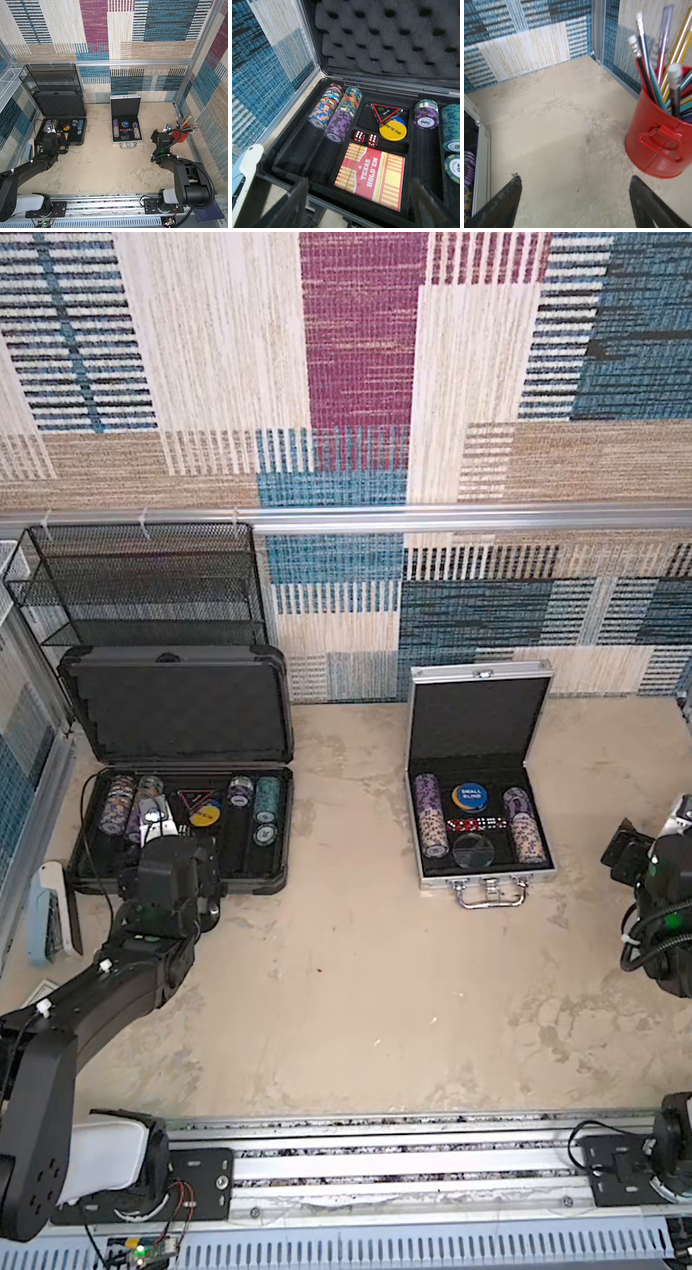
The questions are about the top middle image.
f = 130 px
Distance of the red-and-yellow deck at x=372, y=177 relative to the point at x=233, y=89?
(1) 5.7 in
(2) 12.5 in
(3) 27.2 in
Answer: (2) 12.5 in
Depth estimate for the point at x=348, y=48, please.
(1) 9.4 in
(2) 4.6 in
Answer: (1) 9.4 in
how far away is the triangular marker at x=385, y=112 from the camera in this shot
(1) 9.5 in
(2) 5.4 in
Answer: (1) 9.5 in
